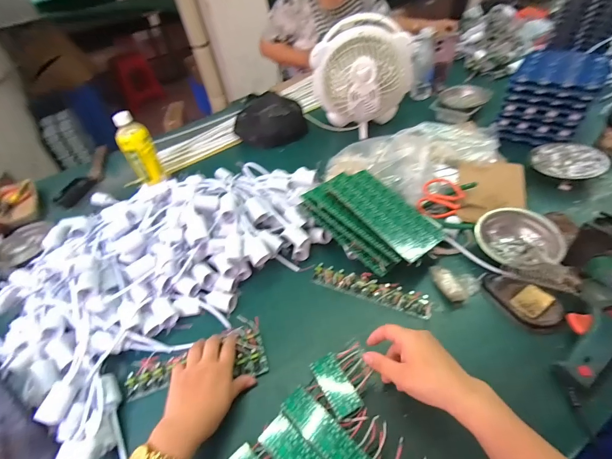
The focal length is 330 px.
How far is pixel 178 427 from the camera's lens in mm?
375

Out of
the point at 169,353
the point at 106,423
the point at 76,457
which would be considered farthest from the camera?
the point at 169,353

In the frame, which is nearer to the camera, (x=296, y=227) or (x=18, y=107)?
(x=296, y=227)

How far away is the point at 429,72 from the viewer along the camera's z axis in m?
1.06

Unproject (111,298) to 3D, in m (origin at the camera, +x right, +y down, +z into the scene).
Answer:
(-0.317, 0.112, 0.530)

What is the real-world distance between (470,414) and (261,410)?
10.53 inches

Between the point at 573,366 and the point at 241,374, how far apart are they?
43.7 centimetres

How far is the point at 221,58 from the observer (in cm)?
253.9

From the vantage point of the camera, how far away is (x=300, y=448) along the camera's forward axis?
0.40 m

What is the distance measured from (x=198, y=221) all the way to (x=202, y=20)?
7.692ft

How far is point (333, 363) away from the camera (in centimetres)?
46.3

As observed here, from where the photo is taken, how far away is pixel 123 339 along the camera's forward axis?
0.51m

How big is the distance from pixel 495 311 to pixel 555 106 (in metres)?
0.53

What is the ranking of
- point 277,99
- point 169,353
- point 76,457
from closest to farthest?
1. point 76,457
2. point 169,353
3. point 277,99

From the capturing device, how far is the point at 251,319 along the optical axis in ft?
1.70

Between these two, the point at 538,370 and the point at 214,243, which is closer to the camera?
the point at 538,370

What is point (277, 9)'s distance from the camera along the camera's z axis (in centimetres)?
138.3

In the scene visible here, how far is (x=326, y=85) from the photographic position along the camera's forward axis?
0.88 metres

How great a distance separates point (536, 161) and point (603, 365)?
450 millimetres

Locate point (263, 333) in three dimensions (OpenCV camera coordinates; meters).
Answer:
(-0.067, 0.163, 0.514)

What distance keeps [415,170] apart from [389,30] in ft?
1.28

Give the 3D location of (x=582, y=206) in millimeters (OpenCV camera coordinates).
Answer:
(534, -45, 631)
